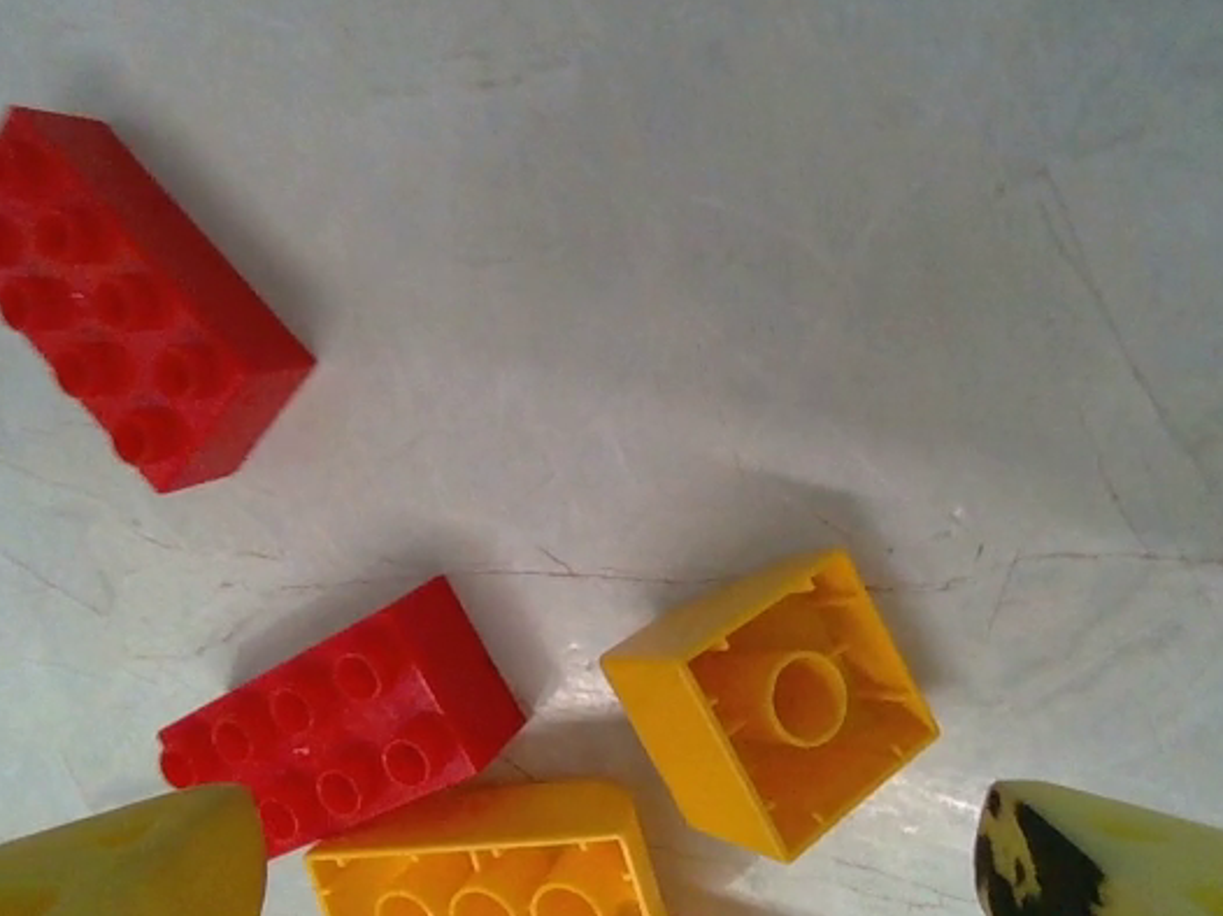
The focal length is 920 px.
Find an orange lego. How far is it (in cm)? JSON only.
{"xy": [770, 698], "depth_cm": 12.4}
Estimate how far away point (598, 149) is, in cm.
13.9
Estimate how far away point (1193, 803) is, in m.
0.129
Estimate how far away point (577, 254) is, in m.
0.144
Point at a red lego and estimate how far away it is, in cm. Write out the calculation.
Position in the image: (145, 326)
Edge pixels: (45, 358), (194, 226)
Apparent size = √((194 - 45)² + (358 - 226)²) = 199 px
True size ≈ 3.6 cm
Distance = focal length × true size / apparent size = 920 × 3.6 / 199 = 16.6 cm
